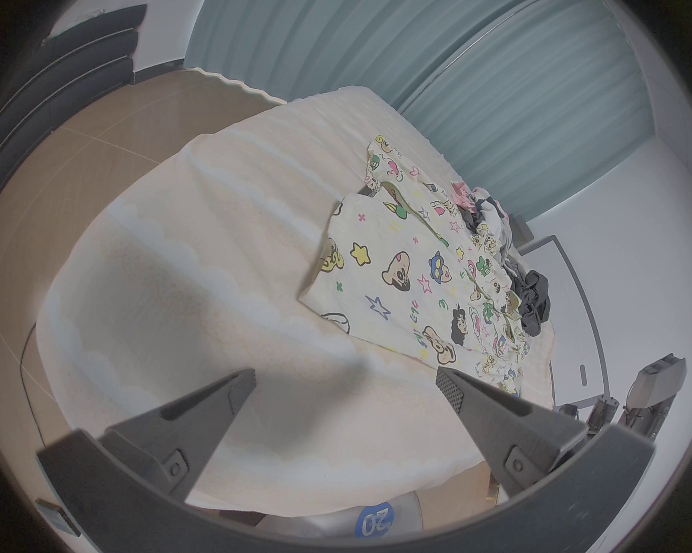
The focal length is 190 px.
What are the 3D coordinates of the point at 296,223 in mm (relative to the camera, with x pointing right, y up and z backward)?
(-40, 44, -152)

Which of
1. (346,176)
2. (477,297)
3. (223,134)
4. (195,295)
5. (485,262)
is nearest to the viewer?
(195,295)

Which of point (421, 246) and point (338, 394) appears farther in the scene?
point (421, 246)

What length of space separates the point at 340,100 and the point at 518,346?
0.785 m

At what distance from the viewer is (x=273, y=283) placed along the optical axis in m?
0.120

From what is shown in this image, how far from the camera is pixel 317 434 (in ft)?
0.299

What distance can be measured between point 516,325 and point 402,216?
44.9 centimetres

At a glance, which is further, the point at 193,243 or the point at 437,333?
the point at 437,333

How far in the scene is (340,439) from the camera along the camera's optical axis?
9.6cm

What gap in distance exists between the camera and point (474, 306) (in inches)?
11.27

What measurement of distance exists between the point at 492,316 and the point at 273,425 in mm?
420

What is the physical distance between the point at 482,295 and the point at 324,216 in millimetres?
342

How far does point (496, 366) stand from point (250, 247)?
1.246ft

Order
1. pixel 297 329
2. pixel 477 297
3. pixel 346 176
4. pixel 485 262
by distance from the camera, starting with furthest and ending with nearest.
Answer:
1. pixel 485 262
2. pixel 477 297
3. pixel 346 176
4. pixel 297 329

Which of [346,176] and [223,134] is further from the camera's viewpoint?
[346,176]

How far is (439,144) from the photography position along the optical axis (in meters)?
1.161

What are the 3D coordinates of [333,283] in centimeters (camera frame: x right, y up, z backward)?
(-0.9, -0.5, -13.5)

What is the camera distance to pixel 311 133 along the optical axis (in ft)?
0.781

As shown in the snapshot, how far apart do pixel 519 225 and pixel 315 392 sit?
92.15 inches

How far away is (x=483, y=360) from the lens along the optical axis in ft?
0.753

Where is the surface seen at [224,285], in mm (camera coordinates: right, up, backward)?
(-71, -5, -101)

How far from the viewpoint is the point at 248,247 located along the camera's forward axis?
120 mm

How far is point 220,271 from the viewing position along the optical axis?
4.05 inches
